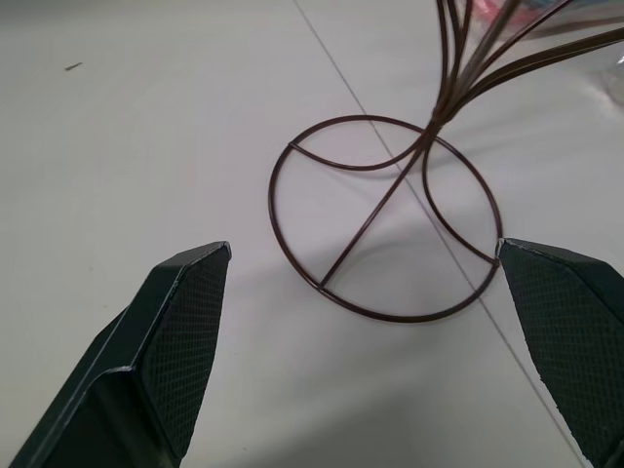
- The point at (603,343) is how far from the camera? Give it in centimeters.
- 6.6 centimeters
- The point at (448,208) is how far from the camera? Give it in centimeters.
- 28.0 centimeters
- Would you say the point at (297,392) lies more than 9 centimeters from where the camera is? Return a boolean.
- true
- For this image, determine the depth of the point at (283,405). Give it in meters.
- 0.188 meters
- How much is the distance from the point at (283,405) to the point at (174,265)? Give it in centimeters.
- 13.5 centimeters
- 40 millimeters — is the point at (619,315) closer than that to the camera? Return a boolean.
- false
